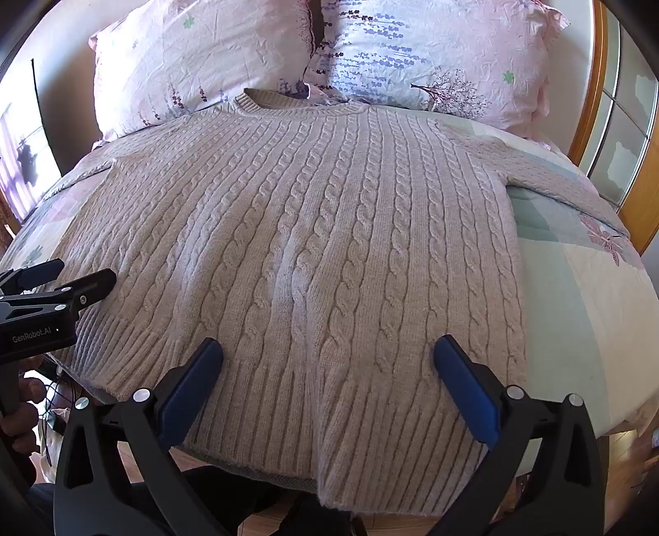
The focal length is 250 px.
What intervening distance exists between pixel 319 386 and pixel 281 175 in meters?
0.16

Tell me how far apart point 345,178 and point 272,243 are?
0.09 metres

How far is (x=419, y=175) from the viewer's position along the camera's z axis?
203mm

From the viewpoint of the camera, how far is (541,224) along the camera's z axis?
0.19 meters

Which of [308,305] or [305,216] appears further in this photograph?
[305,216]

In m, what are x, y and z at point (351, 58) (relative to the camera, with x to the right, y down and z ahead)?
(0.034, -0.359, 0.309)

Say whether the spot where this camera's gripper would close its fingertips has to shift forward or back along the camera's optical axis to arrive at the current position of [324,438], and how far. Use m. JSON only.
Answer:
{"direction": "back", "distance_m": 0.041}

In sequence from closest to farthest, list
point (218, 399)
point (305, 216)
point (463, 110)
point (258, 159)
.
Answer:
point (218, 399) < point (305, 216) < point (258, 159) < point (463, 110)

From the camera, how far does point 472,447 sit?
8.2cm

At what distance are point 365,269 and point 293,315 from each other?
4.7cm

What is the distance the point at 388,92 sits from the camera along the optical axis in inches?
13.33

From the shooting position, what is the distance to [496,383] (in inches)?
2.79

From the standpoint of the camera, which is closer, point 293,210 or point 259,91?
point 293,210

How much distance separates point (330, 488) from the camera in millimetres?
73

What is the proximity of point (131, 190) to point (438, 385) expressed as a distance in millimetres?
302

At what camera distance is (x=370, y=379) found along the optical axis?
10.4cm

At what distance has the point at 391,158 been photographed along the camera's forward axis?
220mm

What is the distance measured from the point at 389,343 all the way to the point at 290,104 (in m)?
0.39

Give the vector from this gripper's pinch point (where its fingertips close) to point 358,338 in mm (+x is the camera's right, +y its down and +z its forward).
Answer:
(11, -6, -14)

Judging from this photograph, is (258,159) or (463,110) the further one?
(463,110)

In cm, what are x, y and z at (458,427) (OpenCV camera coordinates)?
(5.8, 7.0, 9.0)

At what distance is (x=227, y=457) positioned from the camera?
0.08 meters

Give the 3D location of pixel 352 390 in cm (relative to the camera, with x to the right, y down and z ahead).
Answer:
(0.9, 5.0, 10.0)

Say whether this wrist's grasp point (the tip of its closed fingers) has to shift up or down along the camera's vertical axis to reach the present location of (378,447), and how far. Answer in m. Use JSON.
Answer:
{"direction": "down", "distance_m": 0.036}

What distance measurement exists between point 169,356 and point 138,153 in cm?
32.0

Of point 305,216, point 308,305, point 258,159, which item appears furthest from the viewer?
point 258,159

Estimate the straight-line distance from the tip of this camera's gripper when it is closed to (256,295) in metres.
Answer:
0.05
